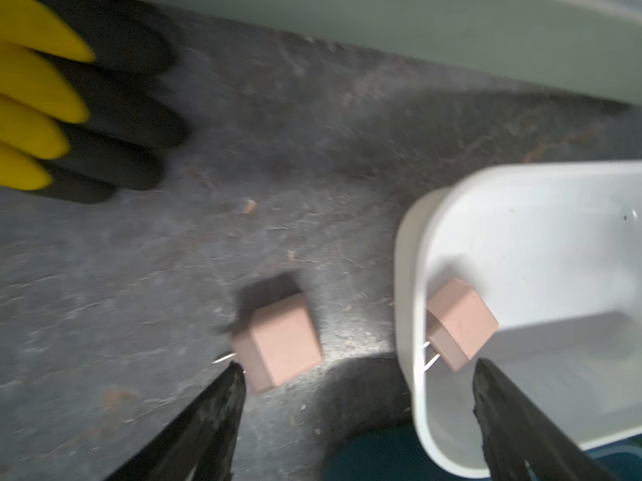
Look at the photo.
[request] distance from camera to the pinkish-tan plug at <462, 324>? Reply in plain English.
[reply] Roughly 18.0 cm from the viewpoint.
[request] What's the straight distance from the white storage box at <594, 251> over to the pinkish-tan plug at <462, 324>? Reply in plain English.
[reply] Just about 14.4 cm.
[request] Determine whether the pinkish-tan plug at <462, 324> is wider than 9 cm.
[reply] nope
